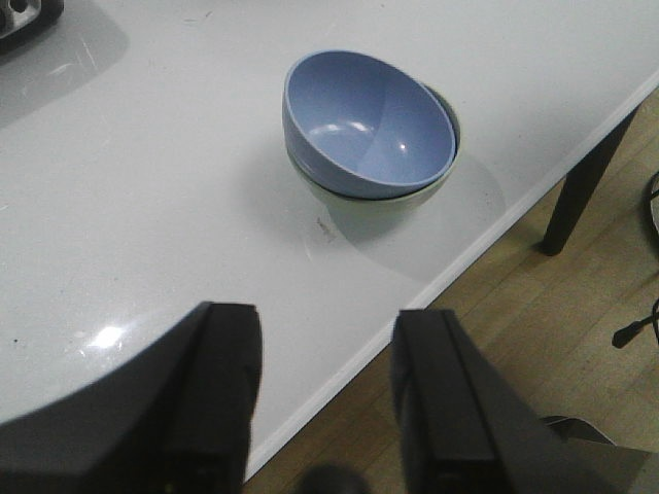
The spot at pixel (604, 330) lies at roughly 1.13 metres from the camera.
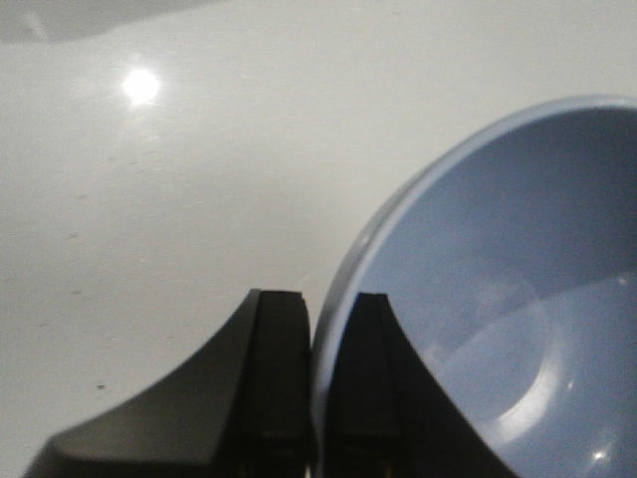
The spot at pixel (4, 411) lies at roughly 0.27 metres from the camera.
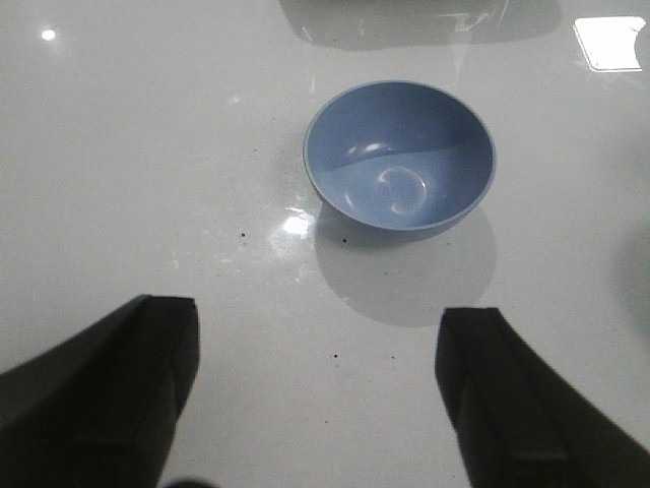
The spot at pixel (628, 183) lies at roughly 0.40 metres from the camera.
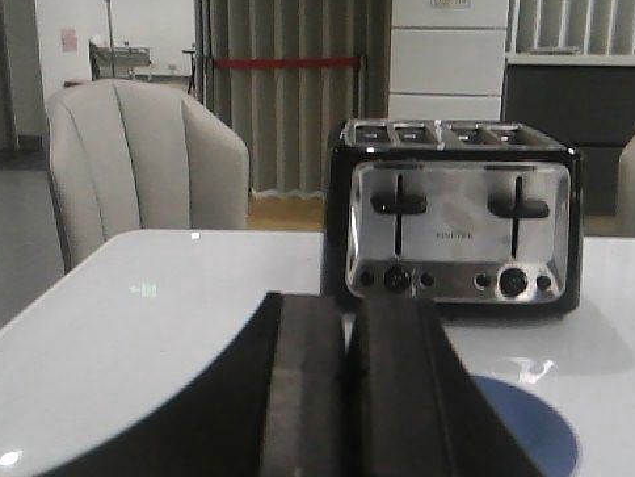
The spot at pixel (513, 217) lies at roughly 0.61 metres from the camera.
